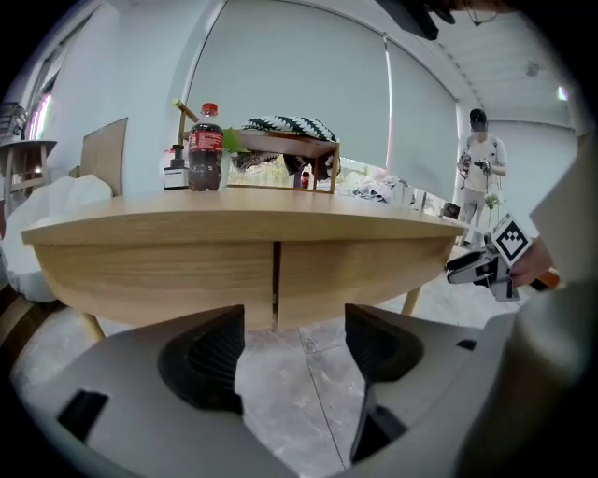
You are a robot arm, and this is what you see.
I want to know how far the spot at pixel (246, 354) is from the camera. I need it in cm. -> 35.1cm
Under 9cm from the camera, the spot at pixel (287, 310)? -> No
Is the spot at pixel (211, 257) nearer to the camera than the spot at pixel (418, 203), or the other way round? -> The spot at pixel (211, 257)
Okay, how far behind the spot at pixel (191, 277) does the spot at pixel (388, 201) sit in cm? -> 93.1cm
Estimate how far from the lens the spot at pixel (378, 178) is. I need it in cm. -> 109.2cm
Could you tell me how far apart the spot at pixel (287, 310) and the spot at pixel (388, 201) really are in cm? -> 122.3cm
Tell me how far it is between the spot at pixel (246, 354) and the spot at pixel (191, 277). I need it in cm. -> 42.3cm
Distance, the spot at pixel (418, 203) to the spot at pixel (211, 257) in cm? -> 225.0cm
